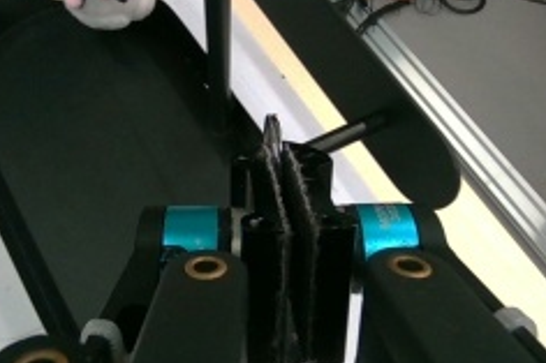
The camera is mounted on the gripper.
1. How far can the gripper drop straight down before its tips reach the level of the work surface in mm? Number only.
186
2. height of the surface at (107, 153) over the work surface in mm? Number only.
0
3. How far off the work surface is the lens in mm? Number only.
290
